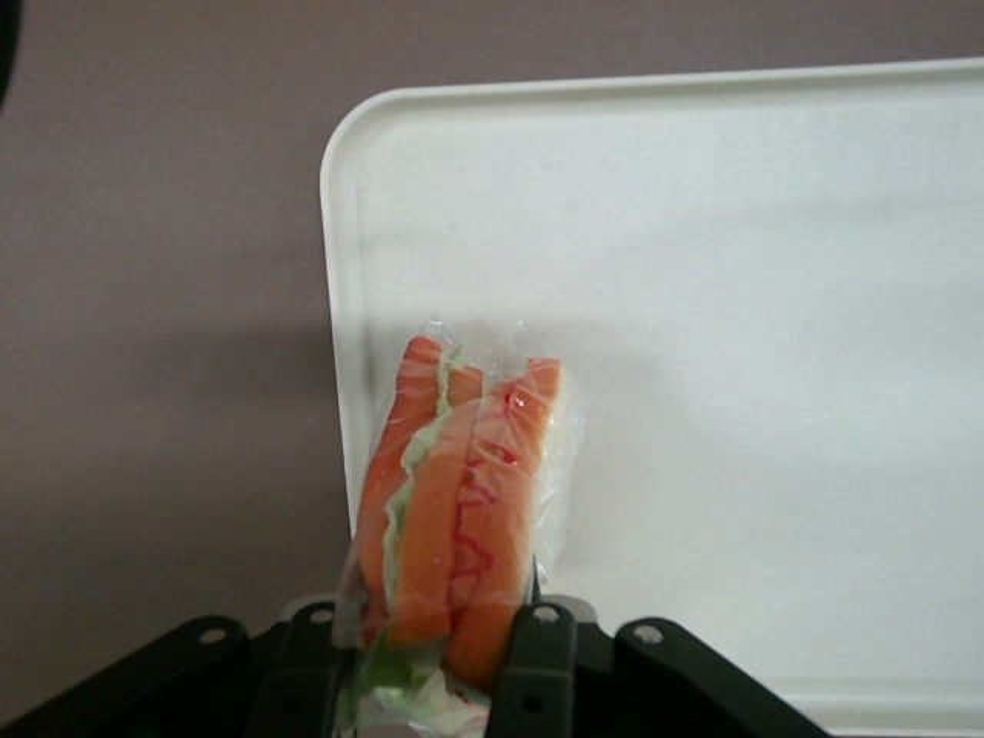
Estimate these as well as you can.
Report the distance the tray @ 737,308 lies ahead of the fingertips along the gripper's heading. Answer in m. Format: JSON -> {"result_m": 0.080}
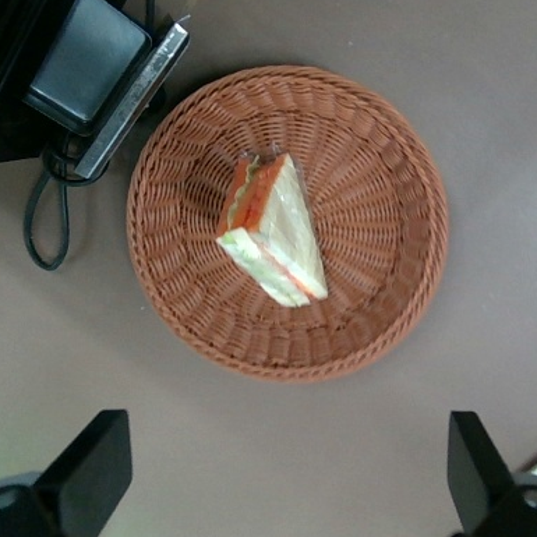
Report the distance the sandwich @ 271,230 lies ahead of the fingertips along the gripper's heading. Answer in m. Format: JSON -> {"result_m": 0.271}
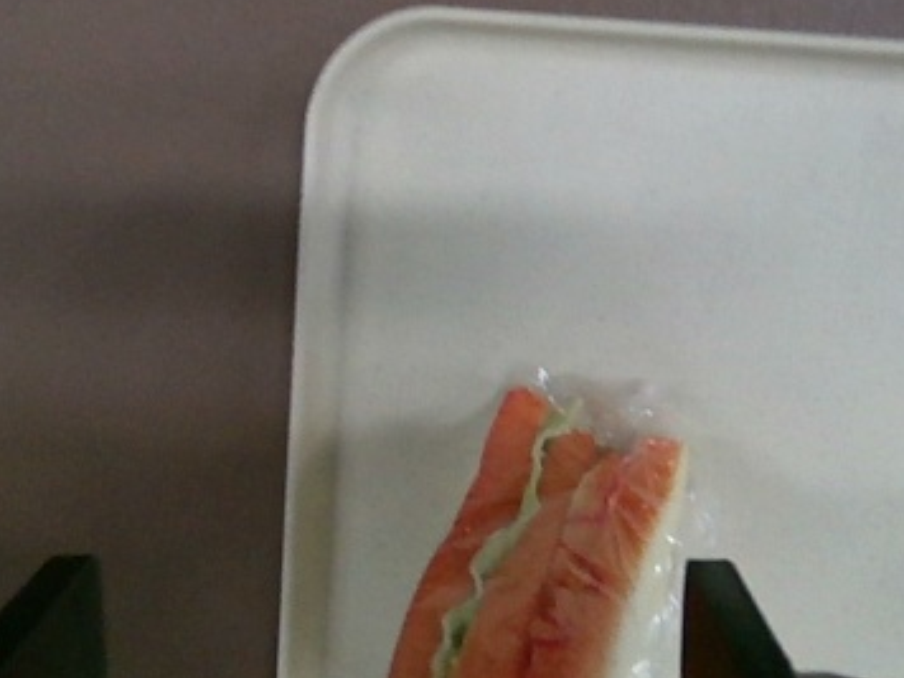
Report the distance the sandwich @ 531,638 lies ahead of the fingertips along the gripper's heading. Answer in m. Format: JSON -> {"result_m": 0.032}
